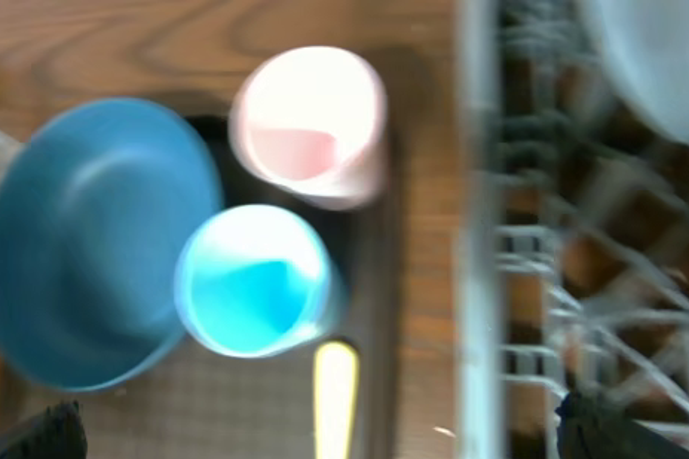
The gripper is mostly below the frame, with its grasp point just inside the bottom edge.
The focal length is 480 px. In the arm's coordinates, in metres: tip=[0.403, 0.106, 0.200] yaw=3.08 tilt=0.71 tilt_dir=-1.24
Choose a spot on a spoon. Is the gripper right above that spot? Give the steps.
Spoon: at (337, 358)
Spot straight below the gripper: (421, 397)
Offset right in the picture ~ -0.049 m
Offset up in the picture ~ 0.023 m
Picture right, in the arm's axes = (cos(yaw), sin(yaw)) = (cos(3.08), sin(3.08)) = (-0.998, 0.062)
Picture up, in the arm's axes = (-sin(yaw), cos(yaw)) = (-0.062, -0.998)
Move = offset right * picture right + offset up * picture up = -0.049 * (-0.998, 0.062) + 0.023 * (-0.062, -0.998) = (0.047, -0.026) m
Target = tip + move = (0.403, 0.106) + (0.047, -0.026) = (0.450, 0.080) m
Distance to move = sqrt(0.047**2 + (-0.026)**2) = 0.054 m
Lined up (within 0.02 m)? 0.054 >= 0.02, so no
